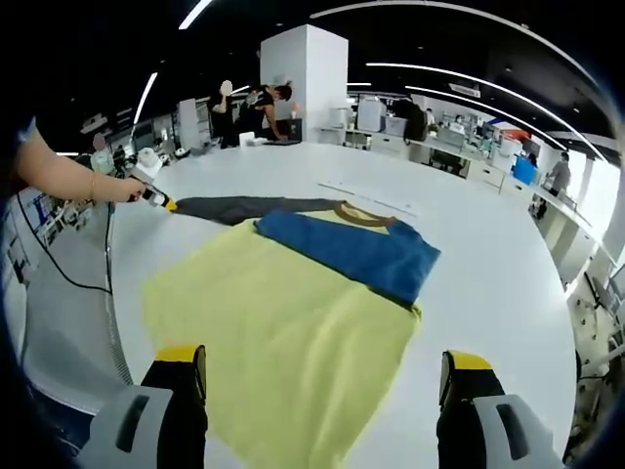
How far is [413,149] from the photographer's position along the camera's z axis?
2.123 metres

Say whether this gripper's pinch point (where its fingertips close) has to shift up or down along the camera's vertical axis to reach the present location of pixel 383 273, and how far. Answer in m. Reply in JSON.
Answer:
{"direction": "up", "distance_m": 0.029}

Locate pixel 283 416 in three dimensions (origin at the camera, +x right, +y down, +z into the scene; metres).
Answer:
(-0.034, 0.145, 0.141)

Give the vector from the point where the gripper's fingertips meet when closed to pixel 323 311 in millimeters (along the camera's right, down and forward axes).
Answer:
(-9, 11, 110)

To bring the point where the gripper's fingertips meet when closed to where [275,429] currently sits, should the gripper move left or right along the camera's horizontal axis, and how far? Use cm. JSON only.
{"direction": "left", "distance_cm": 5.1}

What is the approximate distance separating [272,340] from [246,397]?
0.230ft

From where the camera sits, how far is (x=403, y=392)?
0.516 feet

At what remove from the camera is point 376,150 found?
7.191 feet

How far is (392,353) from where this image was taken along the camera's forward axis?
0.631 feet

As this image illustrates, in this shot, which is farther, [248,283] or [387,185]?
[387,185]

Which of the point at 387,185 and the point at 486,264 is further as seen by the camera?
the point at 387,185

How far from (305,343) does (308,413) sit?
3.02 inches

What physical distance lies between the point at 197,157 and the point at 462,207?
1533 mm

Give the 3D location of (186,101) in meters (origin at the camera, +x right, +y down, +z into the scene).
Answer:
(-3.621, -4.108, 3.459)

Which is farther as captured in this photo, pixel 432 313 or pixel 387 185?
pixel 387 185

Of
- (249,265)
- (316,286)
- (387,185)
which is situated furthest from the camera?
(387,185)

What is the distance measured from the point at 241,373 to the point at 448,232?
44.7 cm

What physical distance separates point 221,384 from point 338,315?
153mm

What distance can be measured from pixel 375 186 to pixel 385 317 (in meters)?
0.446

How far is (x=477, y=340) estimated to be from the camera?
0.624ft

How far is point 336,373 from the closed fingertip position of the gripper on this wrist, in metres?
0.079

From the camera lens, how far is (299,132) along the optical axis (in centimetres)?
252.9

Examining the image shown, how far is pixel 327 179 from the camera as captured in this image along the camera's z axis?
1.993ft

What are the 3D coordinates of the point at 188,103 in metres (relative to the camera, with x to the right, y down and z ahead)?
(-3.561, -4.076, 3.553)

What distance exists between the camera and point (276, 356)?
19.1cm

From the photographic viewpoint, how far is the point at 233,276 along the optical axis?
0.280 m

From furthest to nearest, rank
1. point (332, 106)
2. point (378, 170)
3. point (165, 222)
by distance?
point (332, 106), point (378, 170), point (165, 222)
